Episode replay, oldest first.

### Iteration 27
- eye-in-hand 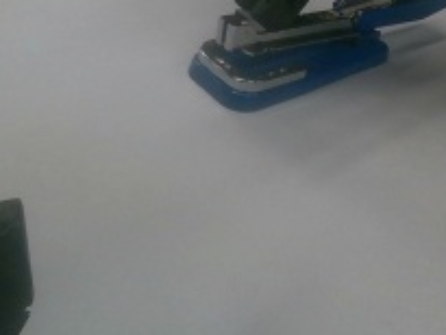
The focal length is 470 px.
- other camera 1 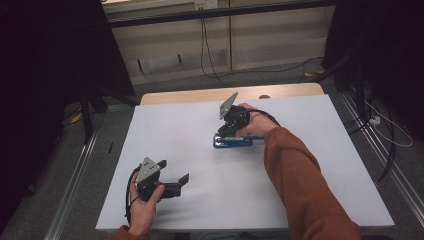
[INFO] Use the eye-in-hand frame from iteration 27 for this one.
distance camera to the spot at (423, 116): 0.283 m

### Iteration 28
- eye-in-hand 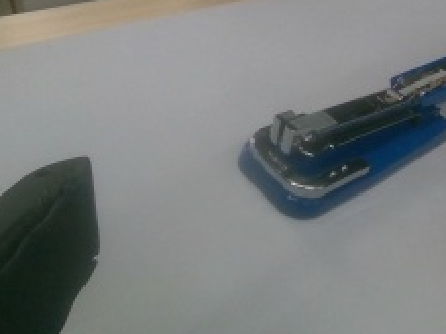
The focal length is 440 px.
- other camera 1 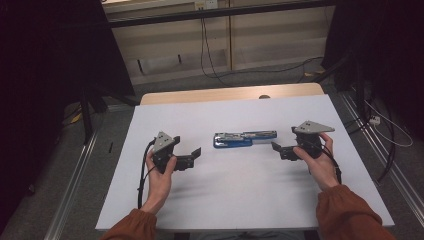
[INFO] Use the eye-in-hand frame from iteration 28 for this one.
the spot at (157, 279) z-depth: 0.191 m
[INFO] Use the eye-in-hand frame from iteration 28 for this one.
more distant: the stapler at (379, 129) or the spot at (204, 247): the stapler at (379, 129)
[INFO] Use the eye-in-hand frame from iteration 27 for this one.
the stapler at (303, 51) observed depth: 0.287 m
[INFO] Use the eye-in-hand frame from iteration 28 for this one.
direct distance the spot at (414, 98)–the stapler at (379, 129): 0.034 m
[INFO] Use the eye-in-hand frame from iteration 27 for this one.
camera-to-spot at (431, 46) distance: 0.355 m
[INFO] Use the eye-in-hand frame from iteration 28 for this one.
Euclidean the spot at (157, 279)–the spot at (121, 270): 0.017 m
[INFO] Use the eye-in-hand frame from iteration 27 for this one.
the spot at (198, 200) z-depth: 0.209 m
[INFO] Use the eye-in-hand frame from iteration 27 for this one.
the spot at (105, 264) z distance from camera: 0.178 m
